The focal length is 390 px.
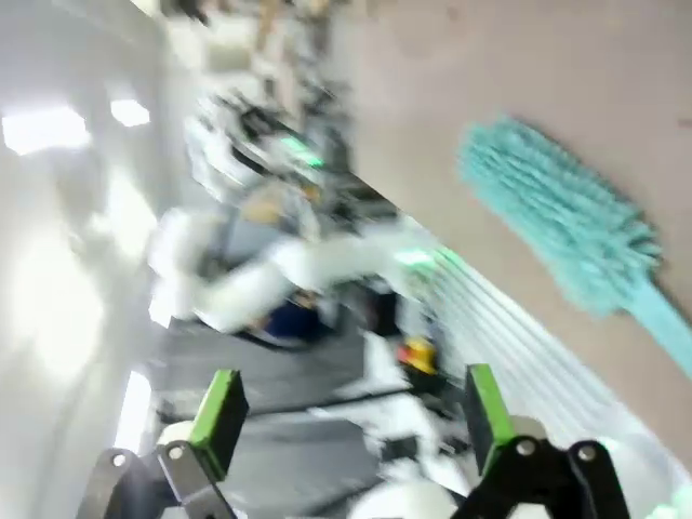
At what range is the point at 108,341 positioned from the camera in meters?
3.185

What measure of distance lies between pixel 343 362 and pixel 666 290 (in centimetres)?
426.9

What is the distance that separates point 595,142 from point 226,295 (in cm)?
96.7

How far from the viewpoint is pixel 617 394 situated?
12.55 inches

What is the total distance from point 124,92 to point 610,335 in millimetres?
4785

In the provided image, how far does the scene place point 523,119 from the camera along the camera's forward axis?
415 millimetres

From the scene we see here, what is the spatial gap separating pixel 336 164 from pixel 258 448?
272.2 centimetres

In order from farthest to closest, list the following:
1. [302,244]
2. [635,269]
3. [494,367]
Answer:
[302,244] → [494,367] → [635,269]

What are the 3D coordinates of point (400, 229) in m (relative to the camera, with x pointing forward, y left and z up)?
(1.058, -0.147, 0.103)

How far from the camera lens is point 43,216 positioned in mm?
2218

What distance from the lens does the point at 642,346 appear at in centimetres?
28.7

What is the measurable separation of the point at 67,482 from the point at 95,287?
174.3 cm

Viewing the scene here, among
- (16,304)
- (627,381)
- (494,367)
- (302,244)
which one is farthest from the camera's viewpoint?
(16,304)

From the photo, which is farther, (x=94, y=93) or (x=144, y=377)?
(x=144, y=377)

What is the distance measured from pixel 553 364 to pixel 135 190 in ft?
15.435

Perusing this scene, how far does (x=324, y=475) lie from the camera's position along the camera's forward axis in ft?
11.007

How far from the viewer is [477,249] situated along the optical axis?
0.567 meters

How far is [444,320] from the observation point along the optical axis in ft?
3.317

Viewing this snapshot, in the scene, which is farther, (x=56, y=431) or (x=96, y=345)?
(x=96, y=345)

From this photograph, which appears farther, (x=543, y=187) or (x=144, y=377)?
(x=144, y=377)

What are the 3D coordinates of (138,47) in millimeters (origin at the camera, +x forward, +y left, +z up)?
(3872, 2601, 2764)

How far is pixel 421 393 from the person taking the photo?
747 millimetres

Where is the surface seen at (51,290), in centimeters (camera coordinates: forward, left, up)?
(228.5, 215.4, -16.5)
